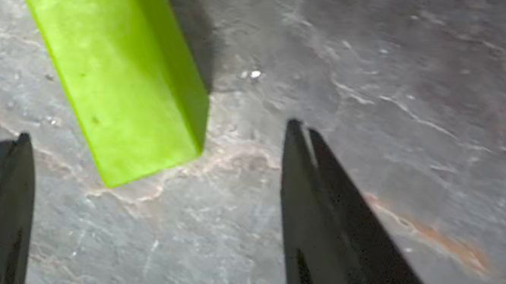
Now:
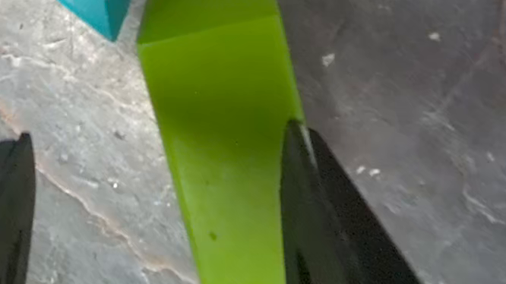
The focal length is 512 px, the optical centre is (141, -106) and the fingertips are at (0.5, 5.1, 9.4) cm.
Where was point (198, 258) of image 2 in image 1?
[91, 144]
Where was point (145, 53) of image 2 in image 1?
out of view
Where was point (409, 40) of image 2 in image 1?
out of view
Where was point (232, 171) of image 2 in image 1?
[99, 62]
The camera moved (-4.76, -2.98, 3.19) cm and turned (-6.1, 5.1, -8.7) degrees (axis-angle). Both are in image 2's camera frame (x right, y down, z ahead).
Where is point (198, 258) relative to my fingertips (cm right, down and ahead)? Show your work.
In image 1: (91, 144)
Lens distortion: small
Corrected for the turn = (91, 144) rotated by (6.1, -5.1, 8.7) degrees = (15, 70)
Parallax in y = 70 − 258 = -188 px
Pixels from centre = 70 − (-106) = 176 px
Depth = (focal length × move down − pixels from centre × move ahead) ÷ parallax = (512 × (-2.98) − 176 × 3.19) ÷ (-188) = (-1525.76 − 561.44) ÷ (-188) = -2087.2 ÷ (-188) = 11.1 cm
Right of the camera ≈ 1.2 cm
Down from the camera ≈ 7.4 cm
Offset = (right, down, depth) − fingertips = (1.2, 7.4, 11.1) − (0.5, 5.1, 9.4) = (0.7, 2.3, 1.7) cm
Between the fingers? no
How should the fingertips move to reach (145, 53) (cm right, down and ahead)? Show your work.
In image 1: out of view, so can't triangulate
Depth by eye ≈ 10.3 cm
Right of the camera ≈ 0.1 cm
Down from the camera ≈ 3.0 cm
Offset = (right, down, depth) − fingertips = (0.1, 3.0, 10.3) − (0.5, 5.1, 9.4) = (-0.4, -2.1, 0.9) cm
Between the fingers? no
